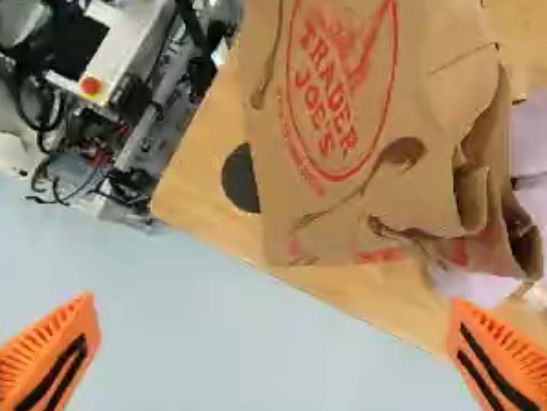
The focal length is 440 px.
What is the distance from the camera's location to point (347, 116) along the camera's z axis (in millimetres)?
377

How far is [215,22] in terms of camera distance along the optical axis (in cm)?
95.4

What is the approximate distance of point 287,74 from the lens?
1.516 feet

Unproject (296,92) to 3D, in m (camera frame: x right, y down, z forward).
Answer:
(0.023, -0.116, 0.455)

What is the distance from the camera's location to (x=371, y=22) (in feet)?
1.11

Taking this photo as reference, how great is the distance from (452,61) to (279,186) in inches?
10.08

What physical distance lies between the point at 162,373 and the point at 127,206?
0.51 metres

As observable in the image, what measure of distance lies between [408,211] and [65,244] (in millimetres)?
1202

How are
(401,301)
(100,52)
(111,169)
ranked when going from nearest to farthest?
(401,301) → (100,52) → (111,169)

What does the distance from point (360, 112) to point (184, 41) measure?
0.65 meters

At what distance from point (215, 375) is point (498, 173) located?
1.07 meters

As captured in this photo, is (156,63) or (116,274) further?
(116,274)

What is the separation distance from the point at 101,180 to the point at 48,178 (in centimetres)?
10.6

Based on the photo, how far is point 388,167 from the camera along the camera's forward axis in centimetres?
31.2

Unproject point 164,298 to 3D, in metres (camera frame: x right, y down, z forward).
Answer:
(-0.297, 0.251, 1.192)

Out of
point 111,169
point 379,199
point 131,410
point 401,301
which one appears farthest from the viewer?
point 131,410

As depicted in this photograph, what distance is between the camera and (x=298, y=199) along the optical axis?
1.491ft

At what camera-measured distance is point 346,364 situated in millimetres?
1133

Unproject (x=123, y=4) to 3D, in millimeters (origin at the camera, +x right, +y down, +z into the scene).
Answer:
(-275, -369, 812)

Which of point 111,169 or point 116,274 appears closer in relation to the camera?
point 111,169

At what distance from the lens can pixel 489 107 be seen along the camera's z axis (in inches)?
9.12

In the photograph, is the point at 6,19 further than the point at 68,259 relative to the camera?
No

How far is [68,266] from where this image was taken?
1223mm
